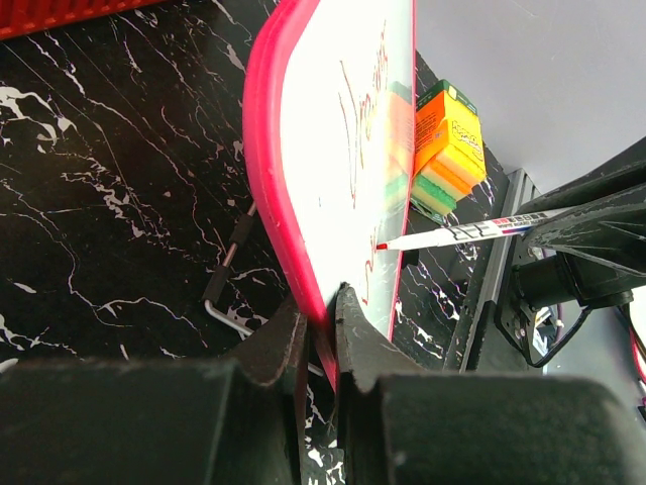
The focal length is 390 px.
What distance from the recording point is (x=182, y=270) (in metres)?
0.260

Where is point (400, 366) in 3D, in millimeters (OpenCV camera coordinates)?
(16, 25, 81)

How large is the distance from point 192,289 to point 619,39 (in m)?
0.696

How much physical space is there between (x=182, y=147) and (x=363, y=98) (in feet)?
0.590

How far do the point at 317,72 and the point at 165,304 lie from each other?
189 mm

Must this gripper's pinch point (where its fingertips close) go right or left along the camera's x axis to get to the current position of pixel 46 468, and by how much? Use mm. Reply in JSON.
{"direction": "left", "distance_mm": 19}

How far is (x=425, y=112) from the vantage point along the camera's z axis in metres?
0.503

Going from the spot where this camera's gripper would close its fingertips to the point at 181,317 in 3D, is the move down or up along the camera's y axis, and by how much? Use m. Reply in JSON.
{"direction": "down", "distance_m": 0.026}

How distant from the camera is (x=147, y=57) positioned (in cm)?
30.4

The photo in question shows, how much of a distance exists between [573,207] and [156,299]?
254mm

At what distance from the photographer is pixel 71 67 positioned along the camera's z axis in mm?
262

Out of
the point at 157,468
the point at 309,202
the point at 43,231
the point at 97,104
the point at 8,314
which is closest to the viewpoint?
the point at 157,468

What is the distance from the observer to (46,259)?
0.214 m

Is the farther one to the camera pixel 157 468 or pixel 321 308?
pixel 321 308

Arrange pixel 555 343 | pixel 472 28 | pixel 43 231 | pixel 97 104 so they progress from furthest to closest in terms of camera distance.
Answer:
pixel 472 28 > pixel 555 343 > pixel 97 104 > pixel 43 231

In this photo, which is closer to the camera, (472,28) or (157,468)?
(157,468)

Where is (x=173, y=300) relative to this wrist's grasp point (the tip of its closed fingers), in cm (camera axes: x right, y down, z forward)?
(-9.4, 1.5, 10.0)

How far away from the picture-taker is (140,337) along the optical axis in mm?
229

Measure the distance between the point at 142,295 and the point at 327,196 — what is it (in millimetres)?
167

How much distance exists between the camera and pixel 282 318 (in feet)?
0.363

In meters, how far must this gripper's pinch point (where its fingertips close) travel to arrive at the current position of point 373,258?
0.077

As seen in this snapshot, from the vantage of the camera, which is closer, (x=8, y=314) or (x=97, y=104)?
(x=8, y=314)

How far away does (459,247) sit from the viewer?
0.501 m

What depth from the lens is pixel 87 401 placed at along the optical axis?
3.2cm

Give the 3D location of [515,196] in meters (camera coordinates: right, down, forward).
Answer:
(0.328, -0.085, 0.673)

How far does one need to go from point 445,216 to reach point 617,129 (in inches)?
15.46

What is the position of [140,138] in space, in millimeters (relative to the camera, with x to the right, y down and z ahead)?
(-130, -76, 276)
